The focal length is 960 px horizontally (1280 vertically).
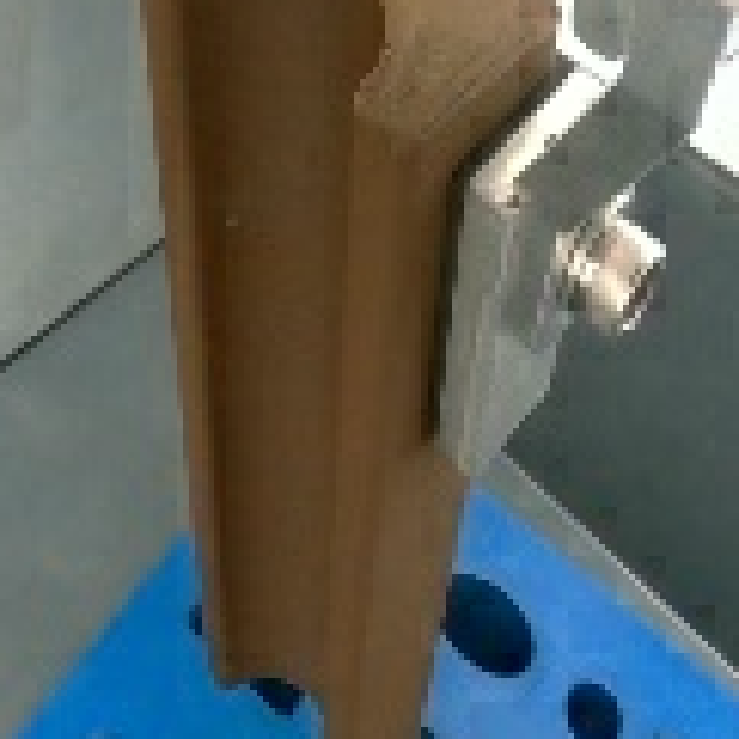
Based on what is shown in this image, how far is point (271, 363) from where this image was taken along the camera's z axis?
16.5cm

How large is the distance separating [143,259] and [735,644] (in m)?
0.36

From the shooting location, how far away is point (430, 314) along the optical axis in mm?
122

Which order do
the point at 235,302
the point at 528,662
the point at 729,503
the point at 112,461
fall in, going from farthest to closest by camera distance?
the point at 112,461 → the point at 729,503 → the point at 528,662 → the point at 235,302

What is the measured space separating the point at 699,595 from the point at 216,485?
33.7 cm

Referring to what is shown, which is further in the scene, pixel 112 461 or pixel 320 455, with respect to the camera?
pixel 112 461

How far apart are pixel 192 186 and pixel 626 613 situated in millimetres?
310

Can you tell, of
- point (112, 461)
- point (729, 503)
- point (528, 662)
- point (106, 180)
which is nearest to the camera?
point (528, 662)

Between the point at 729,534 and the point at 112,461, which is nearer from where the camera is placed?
the point at 729,534

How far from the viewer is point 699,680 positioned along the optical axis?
39.0cm

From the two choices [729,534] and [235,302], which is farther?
[729,534]

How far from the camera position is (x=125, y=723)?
35.9 centimetres

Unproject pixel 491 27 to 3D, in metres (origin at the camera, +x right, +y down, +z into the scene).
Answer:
(0.014, -0.029, 0.111)

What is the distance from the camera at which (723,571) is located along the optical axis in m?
0.44

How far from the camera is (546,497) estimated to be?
1.623 ft

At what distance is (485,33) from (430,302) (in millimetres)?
25

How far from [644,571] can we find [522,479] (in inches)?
2.74

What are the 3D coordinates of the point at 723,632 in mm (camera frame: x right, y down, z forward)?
(165, 93, 451)

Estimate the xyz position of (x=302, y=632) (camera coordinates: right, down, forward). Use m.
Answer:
(-0.015, 0.043, 0.202)

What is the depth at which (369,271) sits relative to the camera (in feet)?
0.37

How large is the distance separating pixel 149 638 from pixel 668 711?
210 mm

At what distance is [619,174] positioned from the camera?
109 mm

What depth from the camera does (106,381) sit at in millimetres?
513
